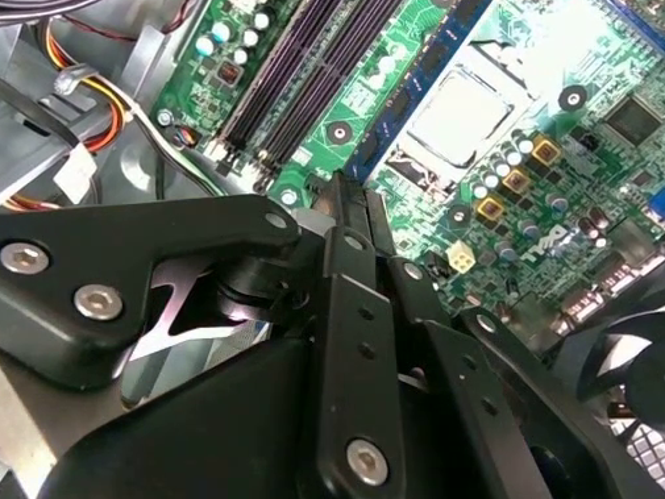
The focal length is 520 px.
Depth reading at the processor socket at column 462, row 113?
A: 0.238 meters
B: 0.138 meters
A
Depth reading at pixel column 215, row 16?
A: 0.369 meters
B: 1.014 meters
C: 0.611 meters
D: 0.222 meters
D
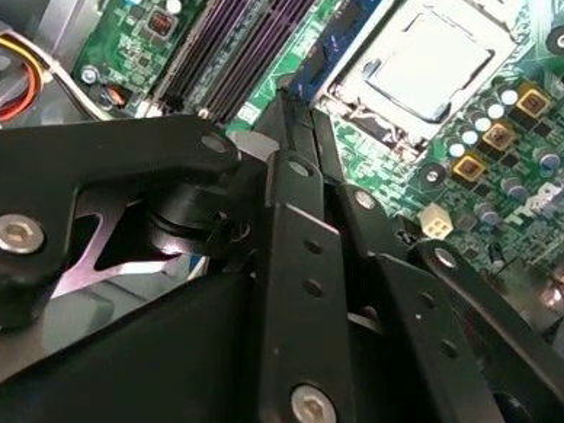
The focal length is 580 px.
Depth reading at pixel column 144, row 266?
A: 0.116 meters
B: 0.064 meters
A
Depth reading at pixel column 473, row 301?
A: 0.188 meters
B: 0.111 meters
B
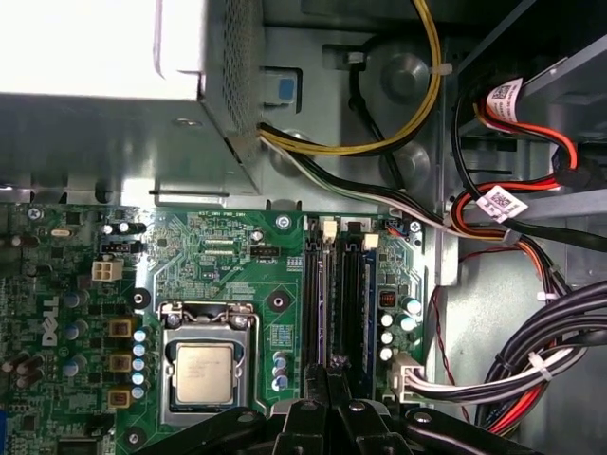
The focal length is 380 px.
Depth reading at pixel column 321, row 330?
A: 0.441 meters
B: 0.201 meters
B
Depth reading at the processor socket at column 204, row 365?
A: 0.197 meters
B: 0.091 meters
A
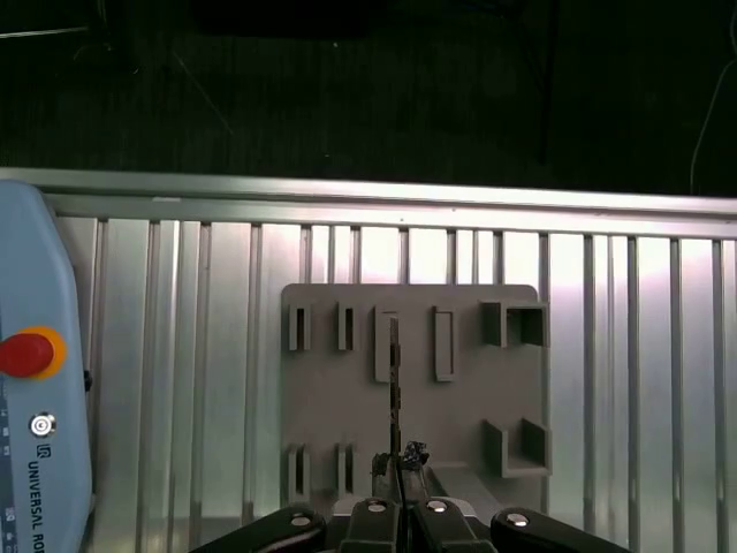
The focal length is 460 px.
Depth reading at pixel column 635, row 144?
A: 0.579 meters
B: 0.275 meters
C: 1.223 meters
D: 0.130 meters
C
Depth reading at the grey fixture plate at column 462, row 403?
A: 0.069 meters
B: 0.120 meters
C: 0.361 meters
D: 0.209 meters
C
